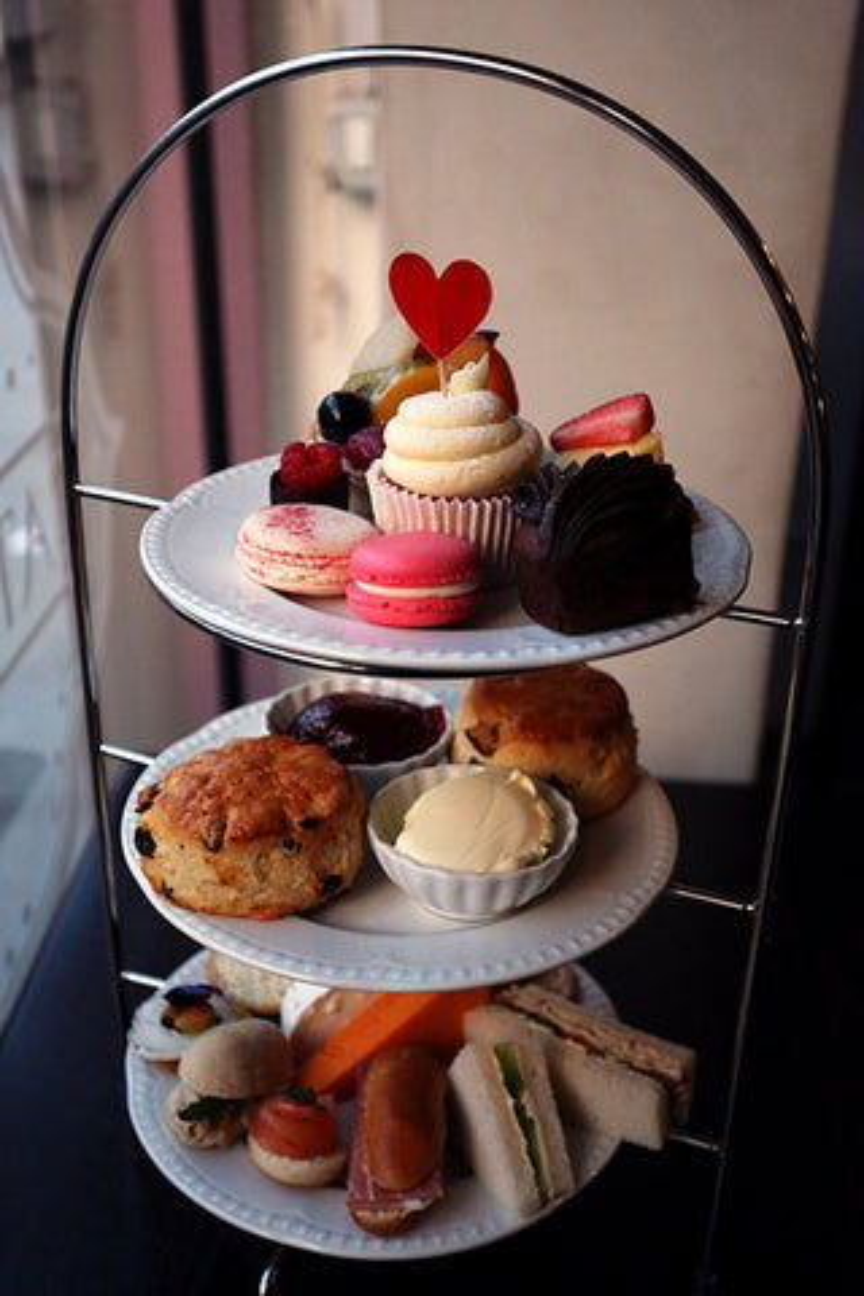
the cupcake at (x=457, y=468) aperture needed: 0.057 m
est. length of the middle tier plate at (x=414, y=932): 0.182 m
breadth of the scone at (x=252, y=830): 0.081 m
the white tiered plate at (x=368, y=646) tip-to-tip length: 0.197 m
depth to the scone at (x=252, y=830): 0.748 m
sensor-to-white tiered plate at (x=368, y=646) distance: 0.686 m
